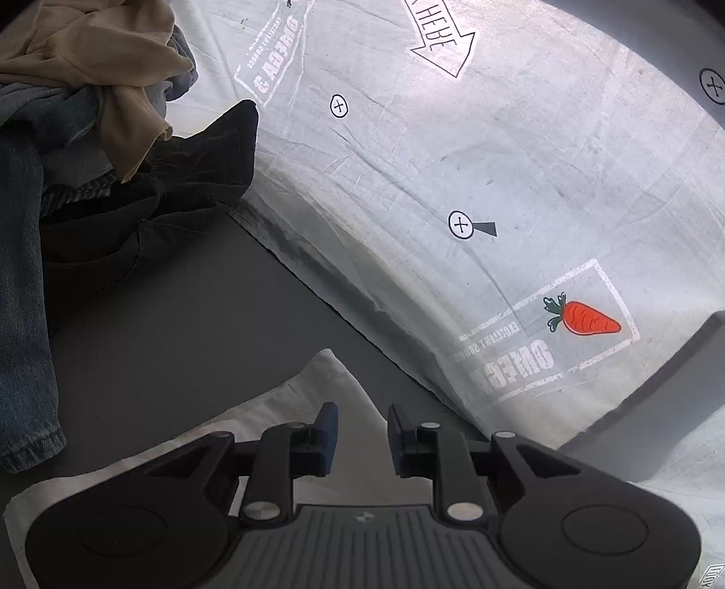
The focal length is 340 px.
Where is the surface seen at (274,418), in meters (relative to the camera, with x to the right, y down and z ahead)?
(-0.064, 0.088, 0.231)

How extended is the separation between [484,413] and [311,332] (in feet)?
0.623

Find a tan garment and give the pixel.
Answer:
(87, 45)

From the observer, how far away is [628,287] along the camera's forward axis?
214 millimetres

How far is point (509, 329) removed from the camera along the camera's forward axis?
30.4cm

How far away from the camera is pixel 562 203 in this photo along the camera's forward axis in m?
0.235

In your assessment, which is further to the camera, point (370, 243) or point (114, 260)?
point (370, 243)

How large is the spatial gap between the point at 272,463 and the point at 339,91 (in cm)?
37.3

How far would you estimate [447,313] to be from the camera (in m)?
0.349

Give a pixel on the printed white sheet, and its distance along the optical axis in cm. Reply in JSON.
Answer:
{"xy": [456, 179], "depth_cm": 29.3}

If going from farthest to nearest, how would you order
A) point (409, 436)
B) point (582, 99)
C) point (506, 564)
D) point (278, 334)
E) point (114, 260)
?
1. point (278, 334)
2. point (114, 260)
3. point (582, 99)
4. point (409, 436)
5. point (506, 564)

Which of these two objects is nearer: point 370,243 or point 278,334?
point 278,334

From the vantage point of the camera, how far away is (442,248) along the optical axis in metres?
0.332

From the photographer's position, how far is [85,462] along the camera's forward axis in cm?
15.2

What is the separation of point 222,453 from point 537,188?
0.277m

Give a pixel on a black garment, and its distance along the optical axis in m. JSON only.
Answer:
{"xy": [179, 179], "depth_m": 0.364}

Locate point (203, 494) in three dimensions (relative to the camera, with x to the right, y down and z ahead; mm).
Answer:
(-34, 42, 58)

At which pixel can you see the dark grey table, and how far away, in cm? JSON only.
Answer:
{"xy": [189, 326], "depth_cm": 27.6}

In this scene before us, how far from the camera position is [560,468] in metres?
0.070

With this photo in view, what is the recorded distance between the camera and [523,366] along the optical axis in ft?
0.990

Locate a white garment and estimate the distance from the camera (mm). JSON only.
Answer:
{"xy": [313, 386], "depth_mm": 254}

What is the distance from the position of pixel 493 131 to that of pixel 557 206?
81 mm
